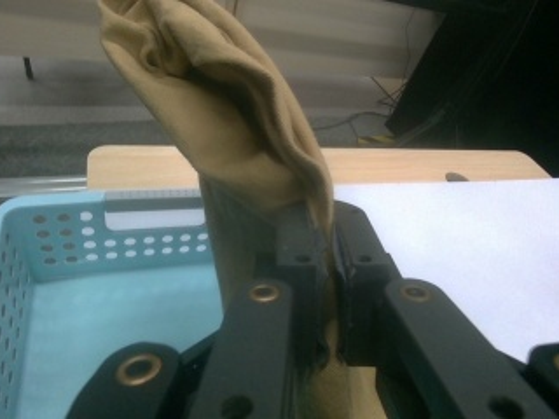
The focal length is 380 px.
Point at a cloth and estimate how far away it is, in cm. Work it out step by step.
Pixel: (203, 74)
Endpoints: (177, 145), (291, 92)
Size in pixels = sqrt((291 - 177)^2 + (145 - 92)^2) = 126 px
Real size ≈ 3.4 cm
Distance = focal length * real size / size in pixels = 380 * 3.4 / 126 = 10.3 cm
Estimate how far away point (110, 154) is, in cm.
45.3
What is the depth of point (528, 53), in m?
1.30
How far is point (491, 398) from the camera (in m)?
0.05
